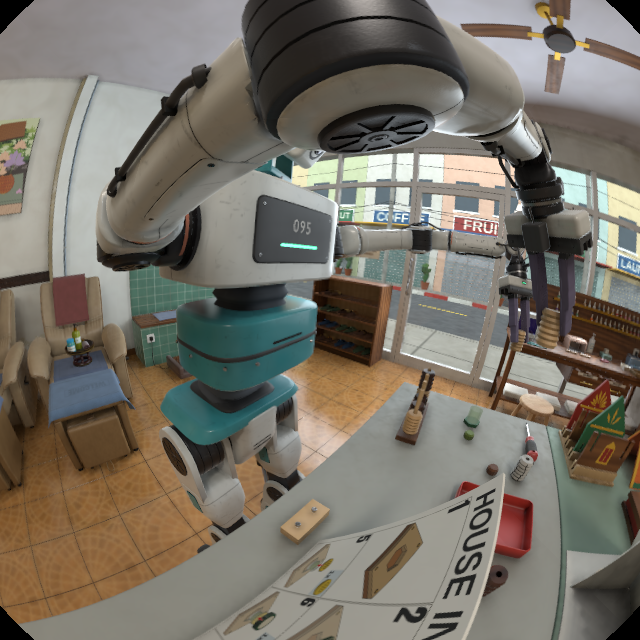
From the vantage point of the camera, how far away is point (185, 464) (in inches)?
16.61

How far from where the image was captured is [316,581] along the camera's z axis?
0.171 metres

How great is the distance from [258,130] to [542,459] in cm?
81.8

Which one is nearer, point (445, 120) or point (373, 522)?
point (445, 120)

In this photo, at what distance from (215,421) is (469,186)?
293.8 centimetres

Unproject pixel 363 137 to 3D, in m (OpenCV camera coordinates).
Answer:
(0.017, -0.072, 0.083)

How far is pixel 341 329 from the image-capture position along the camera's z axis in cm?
310.9

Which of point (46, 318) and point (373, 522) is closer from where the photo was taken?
point (373, 522)

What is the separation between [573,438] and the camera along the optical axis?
0.420 metres

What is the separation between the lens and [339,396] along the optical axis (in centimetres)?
220.5

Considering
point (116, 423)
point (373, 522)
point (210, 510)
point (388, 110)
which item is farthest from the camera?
point (116, 423)

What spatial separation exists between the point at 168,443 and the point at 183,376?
1.941m

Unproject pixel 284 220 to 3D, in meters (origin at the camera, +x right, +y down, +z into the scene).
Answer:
(-0.053, -0.147, 0.361)

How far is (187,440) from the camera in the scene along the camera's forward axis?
444 mm

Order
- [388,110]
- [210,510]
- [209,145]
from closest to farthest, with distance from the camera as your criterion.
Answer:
[388,110]
[209,145]
[210,510]

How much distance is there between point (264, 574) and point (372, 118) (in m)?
0.456

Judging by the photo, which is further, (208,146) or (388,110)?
(208,146)

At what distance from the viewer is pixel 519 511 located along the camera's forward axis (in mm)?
295

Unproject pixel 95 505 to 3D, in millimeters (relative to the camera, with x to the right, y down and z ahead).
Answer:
(-1148, 948, 709)

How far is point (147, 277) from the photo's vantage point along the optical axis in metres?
2.374

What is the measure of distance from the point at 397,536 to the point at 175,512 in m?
1.288

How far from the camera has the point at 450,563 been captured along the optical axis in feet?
0.312

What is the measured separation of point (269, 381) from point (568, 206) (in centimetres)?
302.8
